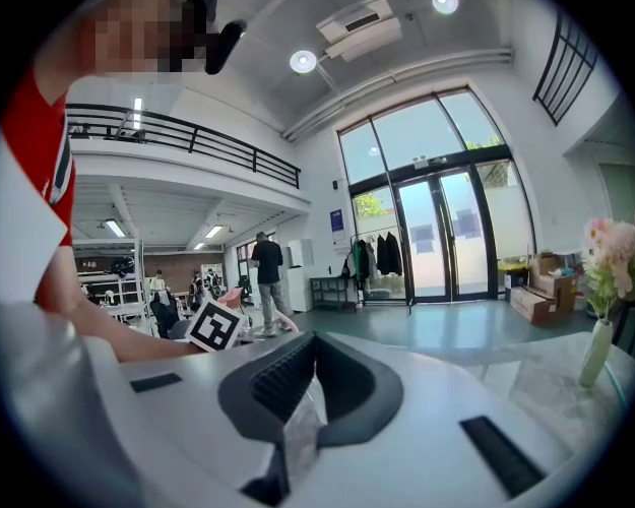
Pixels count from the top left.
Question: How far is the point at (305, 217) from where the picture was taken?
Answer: Roughly 3.75 metres from the viewpoint.

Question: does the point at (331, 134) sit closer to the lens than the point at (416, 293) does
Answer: No

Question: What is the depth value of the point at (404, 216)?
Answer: I'd say 2.70 metres.

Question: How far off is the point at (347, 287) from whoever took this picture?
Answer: About 3.07 metres.

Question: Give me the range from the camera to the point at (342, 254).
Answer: The camera is 3.16 metres from the point at (342, 254).

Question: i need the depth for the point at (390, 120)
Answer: 2.68 metres from the camera.

